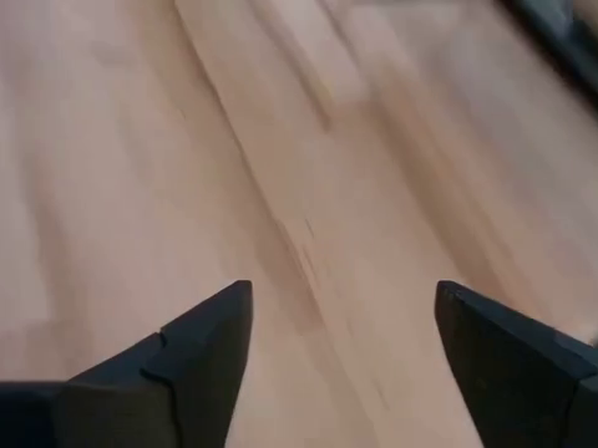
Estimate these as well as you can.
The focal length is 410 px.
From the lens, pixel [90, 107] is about 28.6 centimetres away.
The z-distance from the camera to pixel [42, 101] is 27.9 centimetres.
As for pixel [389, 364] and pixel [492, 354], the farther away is pixel [389, 364].
